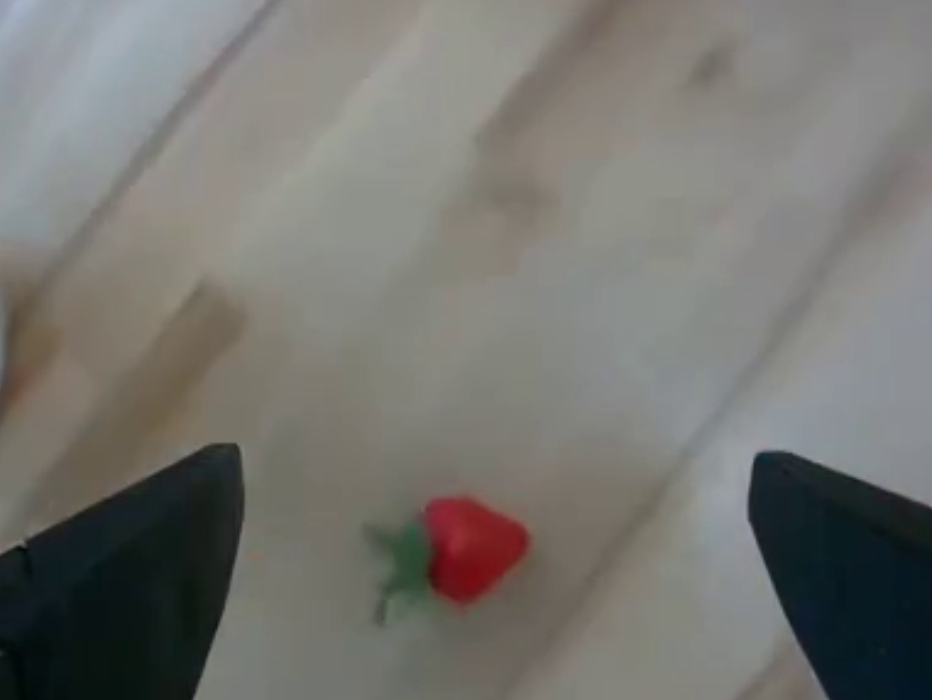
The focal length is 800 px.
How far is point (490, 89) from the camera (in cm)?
27.2
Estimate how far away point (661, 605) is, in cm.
24.5
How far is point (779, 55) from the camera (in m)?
0.262
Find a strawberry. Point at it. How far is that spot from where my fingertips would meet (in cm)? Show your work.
Where the fingertips would meet: pixel (501, 481), depth ~ 11.0 cm
Strawberry: pixel (461, 544), depth ~ 22.9 cm
Forward = object depth - fingertip depth = 22.9 - 11.0 = 11.9 cm
Right of the fingertips ~ 0.0 cm
Down from the fingertips ~ 3.9 cm
Total distance = sqrt(forward**2 + right**2 + down**2) = sqrt(11.9**2 + 0.0**2 + 3.9**2) = 12.5 cm
